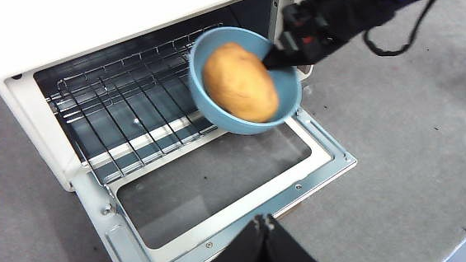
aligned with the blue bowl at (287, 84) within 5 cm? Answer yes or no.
yes
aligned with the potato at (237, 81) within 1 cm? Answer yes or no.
no
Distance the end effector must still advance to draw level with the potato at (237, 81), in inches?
The potato at (237, 81): 11.2 in.
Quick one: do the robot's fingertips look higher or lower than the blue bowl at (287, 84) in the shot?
The robot's fingertips are lower in the shot.
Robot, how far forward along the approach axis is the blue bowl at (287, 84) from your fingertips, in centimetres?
That'd be 32.8 cm.
